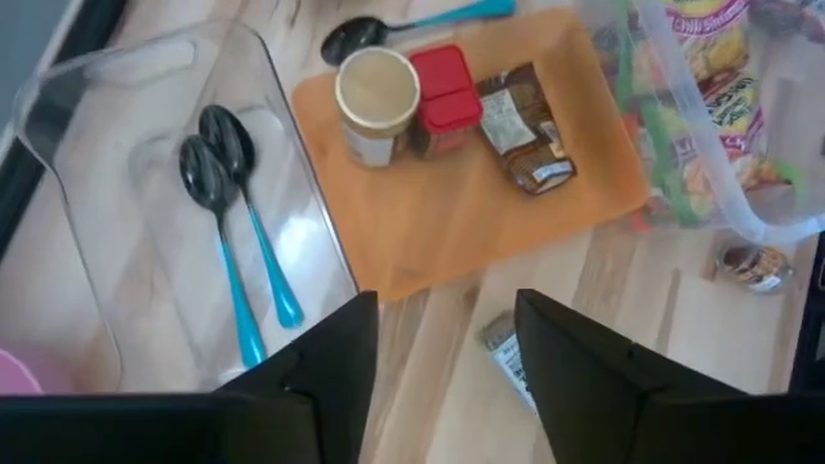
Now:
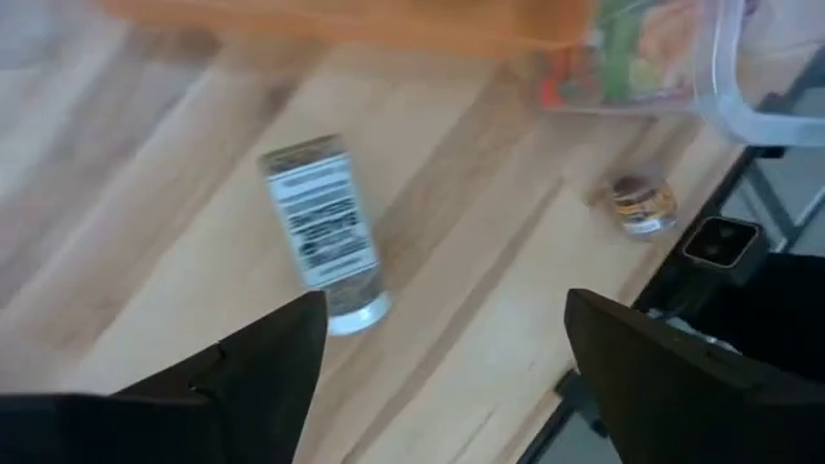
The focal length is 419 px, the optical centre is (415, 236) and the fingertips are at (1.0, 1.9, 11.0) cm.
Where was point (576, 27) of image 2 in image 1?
[642, 192]
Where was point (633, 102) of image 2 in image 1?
[700, 222]
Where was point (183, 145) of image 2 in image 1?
[429, 346]
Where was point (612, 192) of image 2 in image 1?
[725, 267]
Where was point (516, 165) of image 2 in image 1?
[638, 276]
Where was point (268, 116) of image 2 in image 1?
[469, 309]
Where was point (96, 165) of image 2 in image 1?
[390, 375]
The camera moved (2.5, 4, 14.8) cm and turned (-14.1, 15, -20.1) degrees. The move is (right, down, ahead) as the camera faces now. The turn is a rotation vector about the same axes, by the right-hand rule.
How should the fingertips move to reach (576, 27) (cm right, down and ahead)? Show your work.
Same point in image 1: (642, 192)
Lens distortion: small
Corrected for the turn = (642, 192) rotated by (14.1, -15, 20.1) degrees = (540, 154)
Shift in y = 154 - 27 = 127 px
Pixels from centre = 154 - 236 = -82 px
Depth = (focal length * move down - pixels from centre * move ahead) / shift = (419 * 4 - (-82) * 14.8) / 127 = (1676 - (-1213.6)) / 127 = 2889.6 / 127 = 22.8 cm
Right of the camera ~ 8.9 cm
Down from the camera ~ -11.5 cm
From the fingertips = (right, down, depth) - fingertips = (8.9, -11.5, 22.8) - (1.0, 1.9, 11.0) = (7.9, -13.4, 11.8) cm
Between the fingers? no
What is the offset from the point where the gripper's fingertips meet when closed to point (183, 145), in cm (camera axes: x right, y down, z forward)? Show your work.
Same point in image 1: (429, 346)
Lens distortion: small
Corrected for the turn = (429, 346) rotated by (14.1, -15, 20.1) degrees = (299, 223)
Shift in x = 299 - 183 = 116 px
Pixels from centre = 299 - 415 = -116 px
Depth = (focal length * move right - pixels from centre * move ahead) / shift = (419 * 2.5 - (-116) * 14.8) / 116 = (1047.5 - (-1716.8)) / 116 = 2764.3 / 116 = 23.8 cm
Right of the camera ~ -13.3 cm
Down from the camera ~ -5.3 cm
From the fingertips = (right, down, depth) - fingertips = (-13.3, -5.3, 23.8) - (1.0, 1.9, 11.0) = (-14.3, -7.2, 12.8) cm
Between the fingers? no
